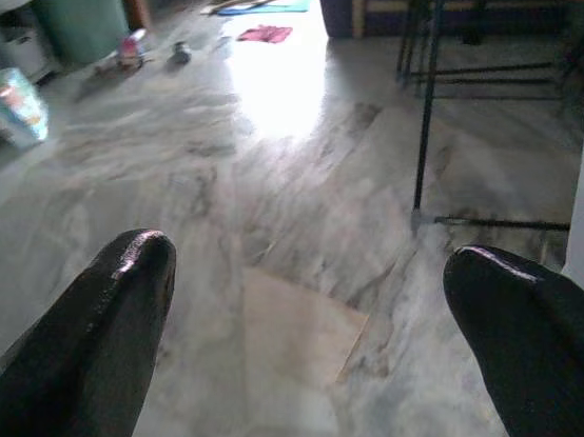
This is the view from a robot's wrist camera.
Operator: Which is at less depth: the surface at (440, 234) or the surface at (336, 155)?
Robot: The surface at (440, 234) is in front.
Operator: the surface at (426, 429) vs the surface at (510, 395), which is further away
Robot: the surface at (426, 429)
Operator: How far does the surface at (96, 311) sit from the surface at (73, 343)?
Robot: I get 0.7 centimetres.
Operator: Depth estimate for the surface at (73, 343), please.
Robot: 6.0 centimetres.
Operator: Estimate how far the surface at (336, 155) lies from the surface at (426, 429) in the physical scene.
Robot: My estimate is 83.5 centimetres.
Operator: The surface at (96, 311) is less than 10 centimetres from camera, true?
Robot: Yes
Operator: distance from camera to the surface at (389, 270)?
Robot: That's 101.1 centimetres.
